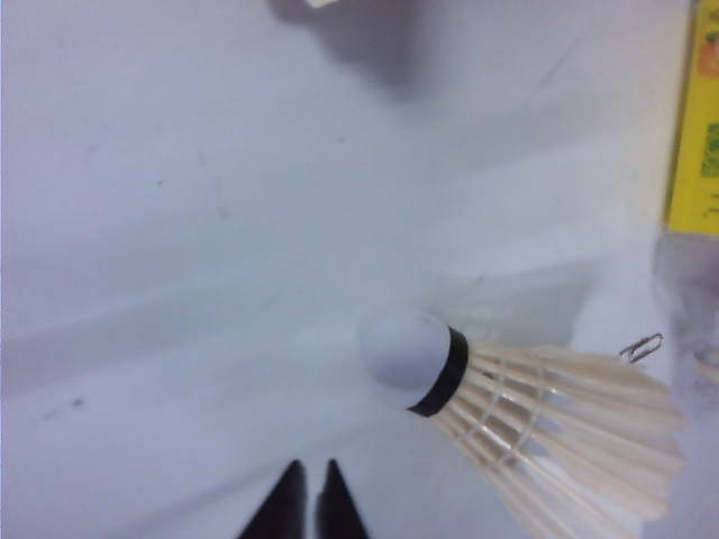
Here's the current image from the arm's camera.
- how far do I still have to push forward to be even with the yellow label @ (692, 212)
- Approx. 4.4 inches.
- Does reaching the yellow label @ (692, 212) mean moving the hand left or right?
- Right.
